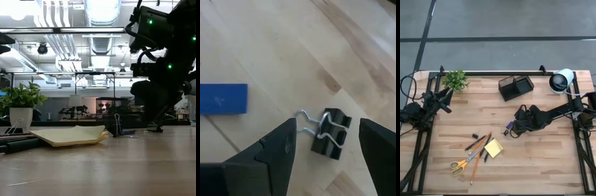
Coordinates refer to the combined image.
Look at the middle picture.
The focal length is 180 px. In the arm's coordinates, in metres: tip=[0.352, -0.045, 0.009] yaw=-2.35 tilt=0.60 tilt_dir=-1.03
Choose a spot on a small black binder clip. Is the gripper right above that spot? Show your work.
Small black binder clip: at (329, 138)
Where the gripper would land: (325, 129)
Error right in the image ≈ 0.002 m
Error up in the image ≈ -0.006 m
Image right, in the arm's axes = (cos(yaw), sin(yaw)) = (cos(-2.35), sin(-2.35)) = (-0.703, -0.711)
Image up, in the arm's axes = (-sin(yaw), cos(yaw)) = (0.711, -0.703)
Move = error right × image right + error up × image up = 0.002 × (-0.703, -0.711) + (-0.006) × (0.711, -0.703) = (-0.006, 0.003) m
New position = tip + move = (0.352, -0.045) + (-0.006, 0.003) = (0.346, -0.042) m
Distance to move = √((-0.006)² + 0.003²) = 0.007 m
Lined up (within 0.02 m)? 0.007 < 0.02, so yes
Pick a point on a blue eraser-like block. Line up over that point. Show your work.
Blue eraser-like block: at (207, 99)
Where the gripper would land: (325, 129)
Error right in the image ≈ -0.079 m
Error up in the image ≈ 0.017 m
Image right, in the arm's axes = (cos(yaw), sin(yaw)) = (cos(-2.35), sin(-2.35)) = (-0.703, -0.711)
Image up, in the arm's axes = (-sin(yaw), cos(yaw)) = (0.711, -0.703)
Move = error right × image right + error up × image up = -0.079 × (-0.703, -0.711) + 0.017 × (0.711, -0.703) = (0.068, 0.044) m
New position = tip + move = (0.352, -0.045) + (0.068, 0.044) = (0.420, -0.001) m
Distance to move = √(0.068² + 0.044²) = 0.081 m
Lined up before moving (within 0.02 m)? 0.081 ≥ 0.02, so no
